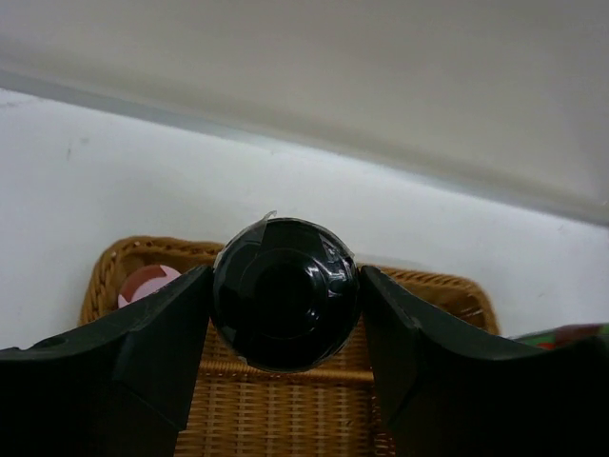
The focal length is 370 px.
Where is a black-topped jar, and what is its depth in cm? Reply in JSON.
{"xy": [286, 309], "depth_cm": 12.7}
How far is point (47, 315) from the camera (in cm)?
32.9
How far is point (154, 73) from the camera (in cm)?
42.8
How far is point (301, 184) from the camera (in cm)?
46.8
